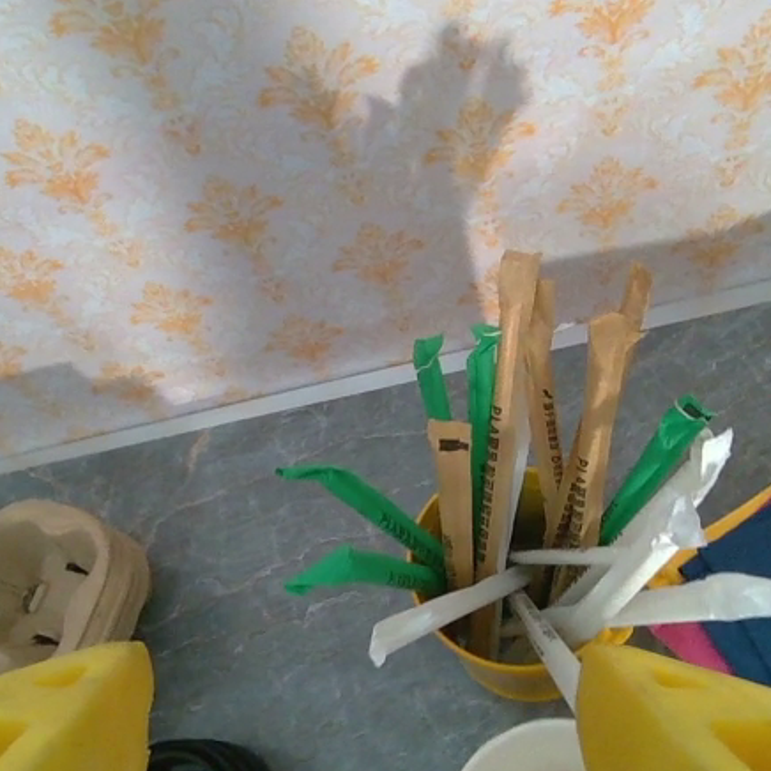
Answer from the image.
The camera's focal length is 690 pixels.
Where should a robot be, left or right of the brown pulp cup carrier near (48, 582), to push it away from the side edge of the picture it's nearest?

Left.

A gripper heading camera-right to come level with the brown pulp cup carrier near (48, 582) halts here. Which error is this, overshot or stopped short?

Overshot.

